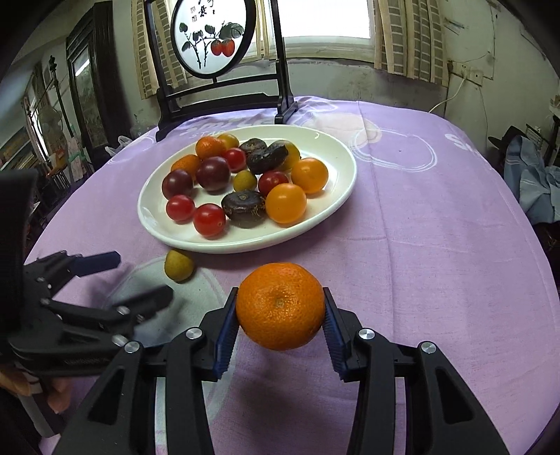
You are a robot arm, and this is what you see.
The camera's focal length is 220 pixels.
Would the orange mandarin make it through a 0.02 metres-wide passage? Reply YES or NO.
NO

Out of the white oval plate and the orange mandarin, which is closer in? Reply in plain English.
The nearer one is the orange mandarin.

Need depth of the purple tablecloth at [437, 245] from the camera. Reply in plain English.
About 0.166 metres.

